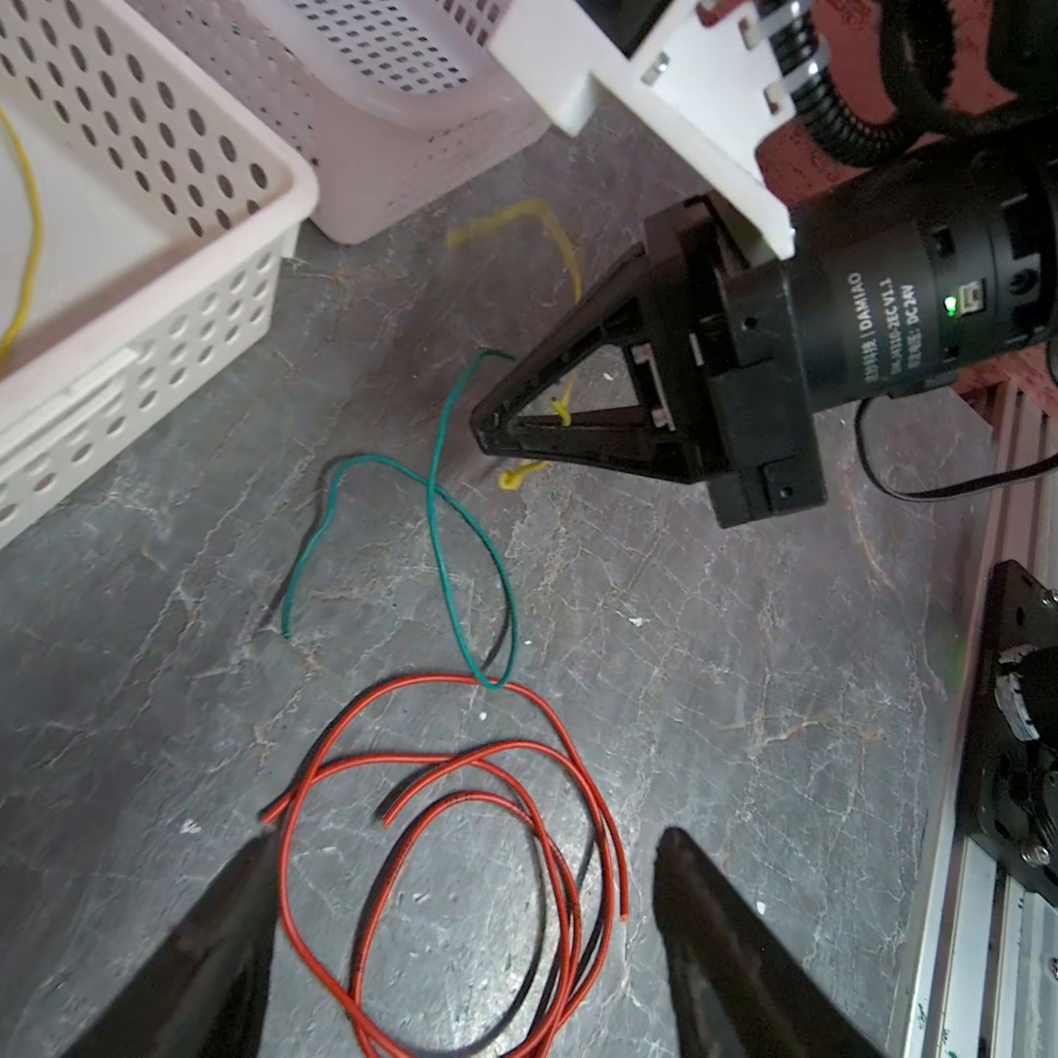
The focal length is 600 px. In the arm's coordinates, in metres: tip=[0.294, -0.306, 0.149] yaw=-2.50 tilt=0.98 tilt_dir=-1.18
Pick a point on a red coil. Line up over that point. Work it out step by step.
Red coil: pixel (451, 678)
Spot straight below the gripper: (334, 851)
Error right in the picture ≈ 0.042 m
Error up in the picture ≈ 0.060 m
Picture right, in the arm's axes = (cos(yaw), sin(yaw)) = (cos(-2.50), sin(-2.50)) = (-0.801, -0.598)
Picture up, in the arm's axes = (-sin(yaw), cos(yaw)) = (0.598, -0.801)
Move = error right × picture right + error up × picture up = 0.042 × (-0.801, -0.598) + 0.060 × (0.598, -0.801) = (0.002, -0.073) m
Target = tip + move = (0.294, -0.306) + (0.002, -0.073) = (0.296, -0.379) m
Length of the move = √(0.002² + (-0.073)²) = 0.073 m
Lined up before the move (within 0.02 m)? 0.073 ≥ 0.02, so no
